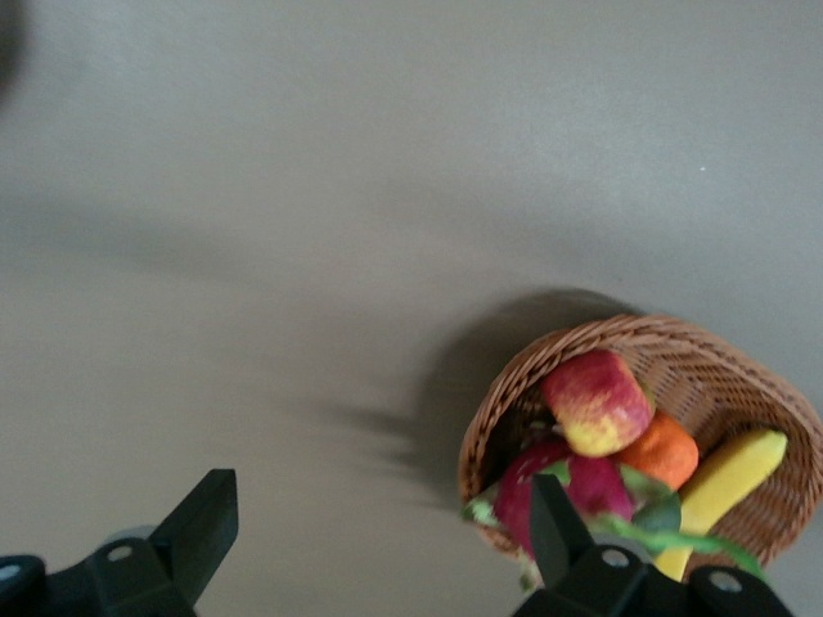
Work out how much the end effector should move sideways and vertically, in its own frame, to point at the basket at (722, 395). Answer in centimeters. 27.8 cm right, 3.2 cm down
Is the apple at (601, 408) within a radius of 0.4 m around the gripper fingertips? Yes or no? yes
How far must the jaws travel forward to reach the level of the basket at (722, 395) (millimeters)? 267 mm
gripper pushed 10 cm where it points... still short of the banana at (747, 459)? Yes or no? yes
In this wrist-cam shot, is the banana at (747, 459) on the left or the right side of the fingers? right
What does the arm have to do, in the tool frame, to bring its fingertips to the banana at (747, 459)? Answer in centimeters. 29.0 cm right, 8.2 cm down, 24.6 cm forward
